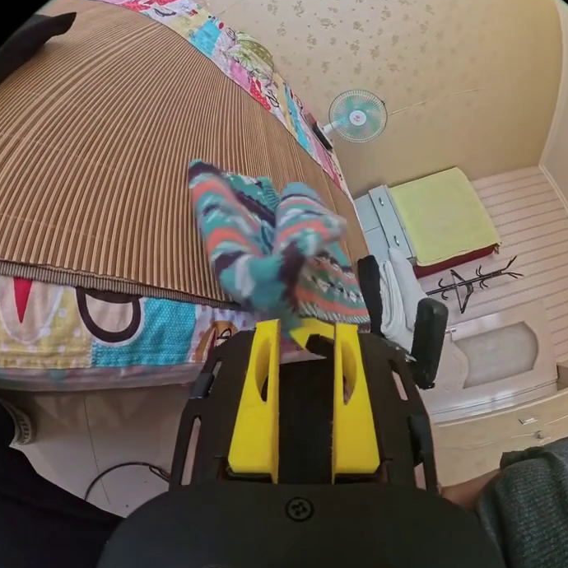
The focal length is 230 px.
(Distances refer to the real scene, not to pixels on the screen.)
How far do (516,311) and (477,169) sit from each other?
1981mm

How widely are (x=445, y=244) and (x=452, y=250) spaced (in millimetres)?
112

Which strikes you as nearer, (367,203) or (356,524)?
(356,524)

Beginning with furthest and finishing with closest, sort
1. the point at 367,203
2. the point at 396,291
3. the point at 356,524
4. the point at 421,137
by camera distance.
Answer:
the point at 367,203 → the point at 421,137 → the point at 396,291 → the point at 356,524

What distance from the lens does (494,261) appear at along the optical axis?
7.278 ft

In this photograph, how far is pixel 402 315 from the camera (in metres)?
0.925

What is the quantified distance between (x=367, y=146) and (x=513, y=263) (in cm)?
231.1

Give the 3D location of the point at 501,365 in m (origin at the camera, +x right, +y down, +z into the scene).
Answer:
(2.700, 0.890, 1.938)

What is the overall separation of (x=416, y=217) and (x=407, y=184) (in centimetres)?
50.8

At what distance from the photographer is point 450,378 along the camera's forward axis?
90.50 inches

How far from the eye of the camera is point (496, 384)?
1916 mm

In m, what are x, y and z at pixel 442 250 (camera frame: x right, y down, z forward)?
(1.849, -0.472, 2.366)

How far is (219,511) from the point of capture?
0.038 meters

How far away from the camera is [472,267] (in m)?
2.362

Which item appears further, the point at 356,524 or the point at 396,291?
the point at 396,291

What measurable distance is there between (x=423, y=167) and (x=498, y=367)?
2706mm

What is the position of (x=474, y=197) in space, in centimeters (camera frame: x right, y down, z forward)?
(229.2, -121.5, 220.9)

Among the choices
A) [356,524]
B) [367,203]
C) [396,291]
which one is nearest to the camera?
[356,524]

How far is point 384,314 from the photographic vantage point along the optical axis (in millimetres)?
954

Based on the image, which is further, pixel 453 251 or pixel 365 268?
pixel 453 251

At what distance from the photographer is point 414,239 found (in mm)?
2550

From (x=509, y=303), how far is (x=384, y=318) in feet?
8.494

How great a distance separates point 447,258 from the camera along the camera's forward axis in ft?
7.661
